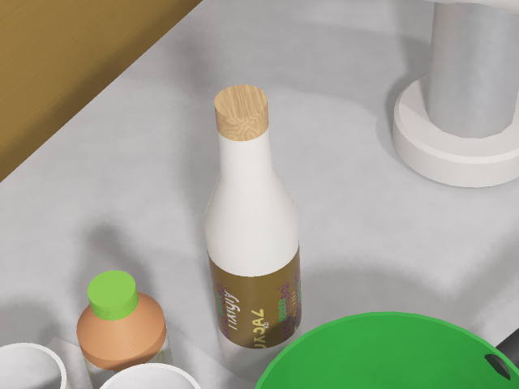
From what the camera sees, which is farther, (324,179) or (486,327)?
(324,179)

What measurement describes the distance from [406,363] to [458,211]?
0.668ft

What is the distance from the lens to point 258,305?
603 mm

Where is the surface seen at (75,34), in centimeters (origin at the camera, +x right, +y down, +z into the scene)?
(-21.9, -19.0, 110.7)

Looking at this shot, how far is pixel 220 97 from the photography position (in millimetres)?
528

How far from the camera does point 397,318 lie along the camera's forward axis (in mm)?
580

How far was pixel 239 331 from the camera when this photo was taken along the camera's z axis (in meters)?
0.63

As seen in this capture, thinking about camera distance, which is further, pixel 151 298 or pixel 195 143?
pixel 195 143

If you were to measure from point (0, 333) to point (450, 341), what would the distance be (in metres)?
0.34

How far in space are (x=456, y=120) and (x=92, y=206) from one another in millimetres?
318

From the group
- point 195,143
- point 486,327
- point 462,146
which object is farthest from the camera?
point 195,143

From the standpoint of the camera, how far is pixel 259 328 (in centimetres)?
62.0

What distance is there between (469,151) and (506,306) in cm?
14.1

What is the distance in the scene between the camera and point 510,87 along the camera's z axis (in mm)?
759

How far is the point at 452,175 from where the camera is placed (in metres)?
0.78

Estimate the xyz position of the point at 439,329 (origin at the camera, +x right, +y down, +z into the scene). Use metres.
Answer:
(0.111, 0.083, 0.576)

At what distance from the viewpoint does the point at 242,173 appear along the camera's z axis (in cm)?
54.2
